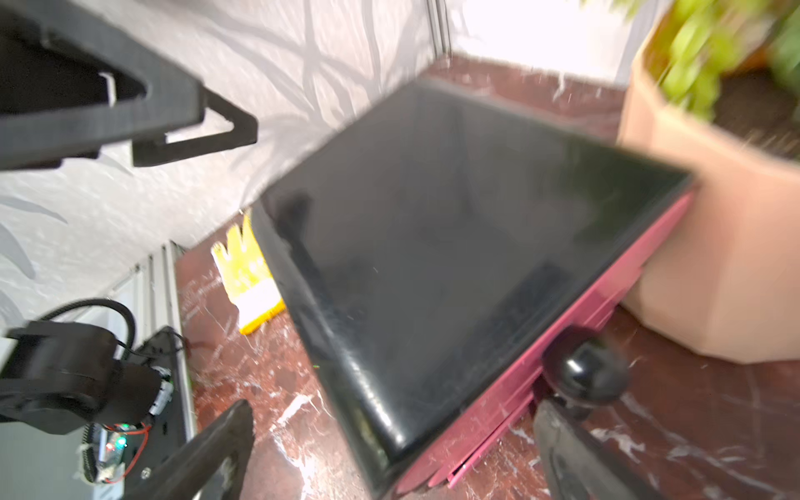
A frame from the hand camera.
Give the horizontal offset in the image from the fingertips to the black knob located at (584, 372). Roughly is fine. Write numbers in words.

right by seventy-five millimetres

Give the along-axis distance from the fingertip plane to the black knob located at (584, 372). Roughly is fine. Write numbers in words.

sixteen millimetres

